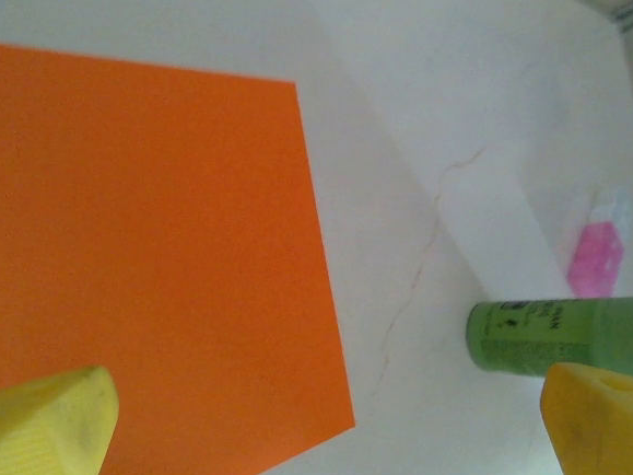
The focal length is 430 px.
The z-distance from the camera to the sheet at (145, 261) is 7.3 in.
In the comparison between the spot at (221, 36) and the spot at (308, 8), the closer to the camera is the spot at (221, 36).
The distance from the camera to the spot at (309, 184) comes out to 9.5 in.
The picture puts the spot at (375, 416) at a depth of 9.6 in.
The range from the camera to the spot at (26, 46) is 6.7 in.
